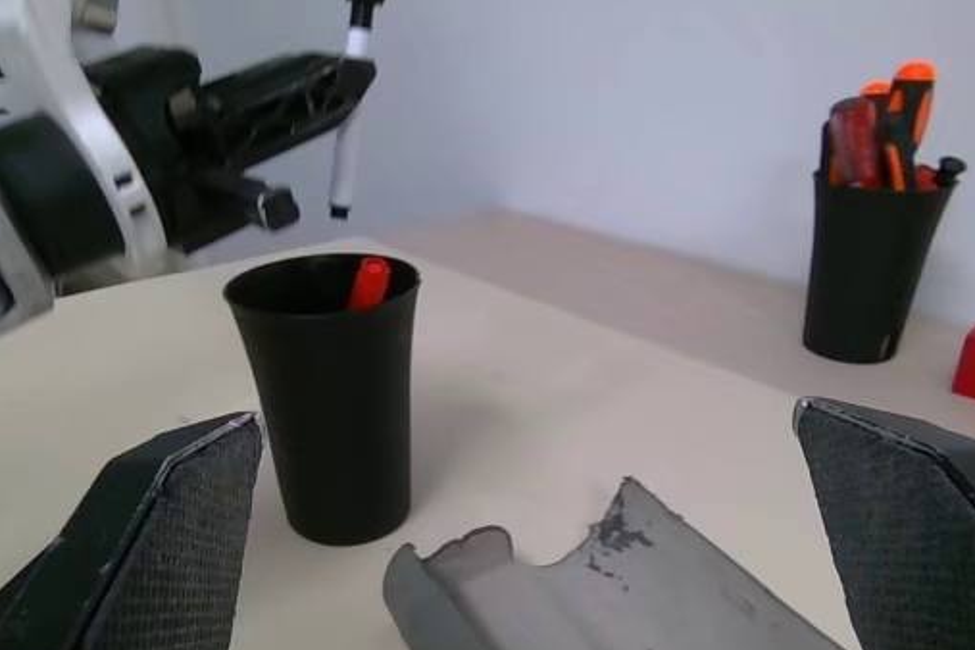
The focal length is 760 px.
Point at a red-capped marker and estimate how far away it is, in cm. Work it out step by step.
Location: (366, 283)
Opposite edges: (366, 308), (377, 259)
Span in pixels = √((377 − 366)² + (308 − 259)²) = 50 px
Physical span ≈ 1.7 cm
Depth = focal length × physical span ÷ span in pixels = 760 × 1.7 ÷ 50 = 25.8 cm
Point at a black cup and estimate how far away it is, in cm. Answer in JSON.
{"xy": [329, 397], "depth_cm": 28.8}
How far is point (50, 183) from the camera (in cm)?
21.1
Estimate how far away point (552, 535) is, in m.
0.325
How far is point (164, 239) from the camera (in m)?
0.232
